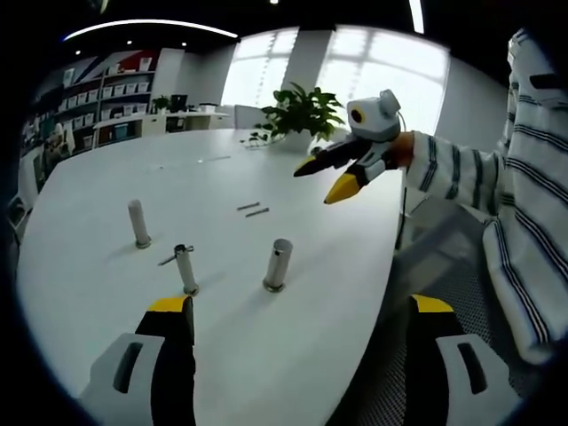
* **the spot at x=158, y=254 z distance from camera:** 7.7 in
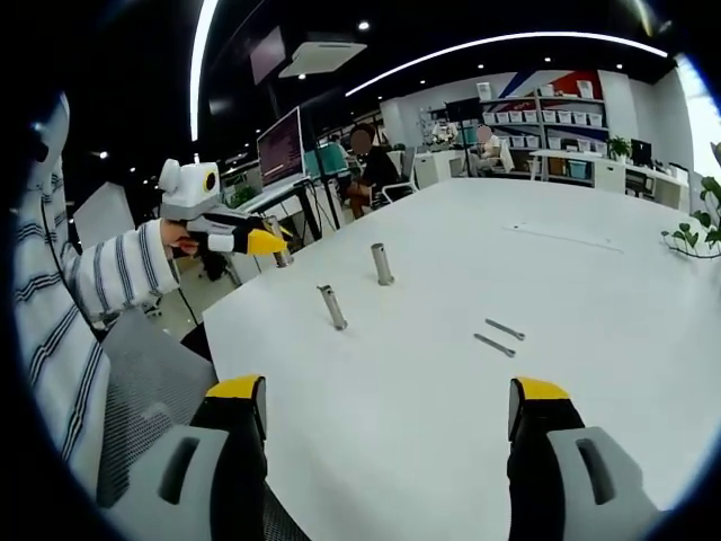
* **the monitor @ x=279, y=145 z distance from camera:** 27.1 in
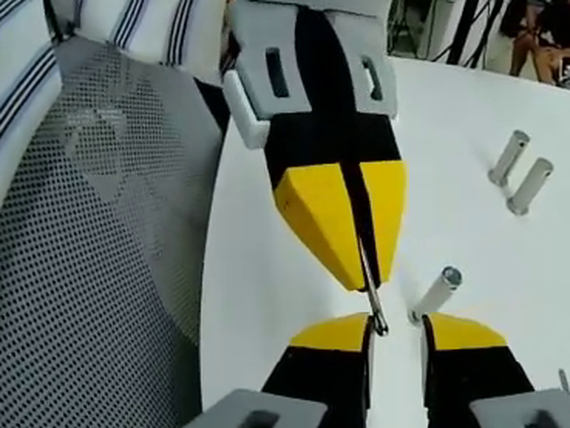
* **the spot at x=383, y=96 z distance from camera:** 5.2 in
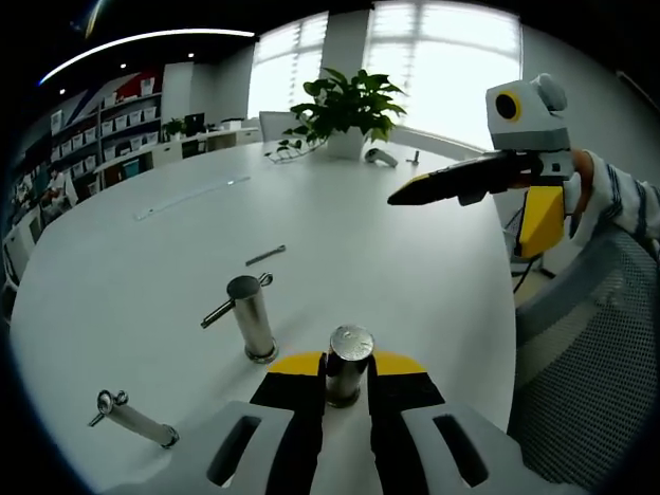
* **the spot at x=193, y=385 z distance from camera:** 4.4 in
